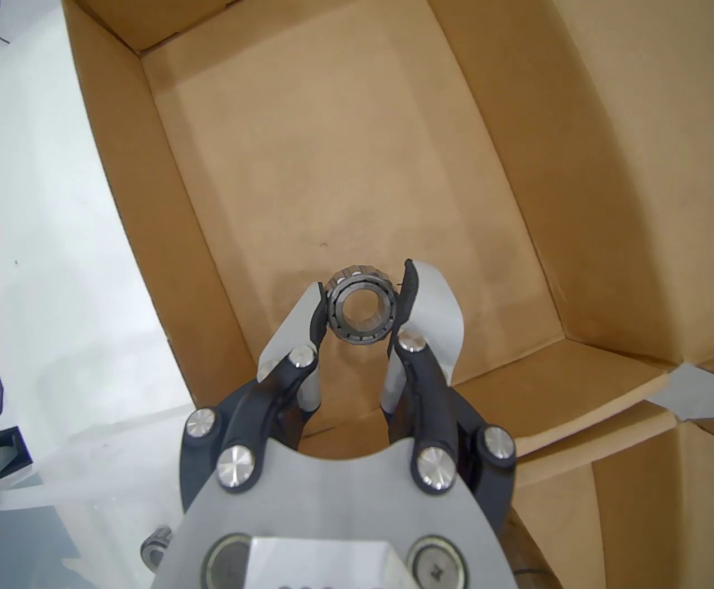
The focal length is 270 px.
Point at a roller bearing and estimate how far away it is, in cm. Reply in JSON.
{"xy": [357, 280], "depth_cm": 11.8}
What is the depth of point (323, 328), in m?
0.113
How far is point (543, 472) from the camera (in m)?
0.107
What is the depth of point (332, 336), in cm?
17.9
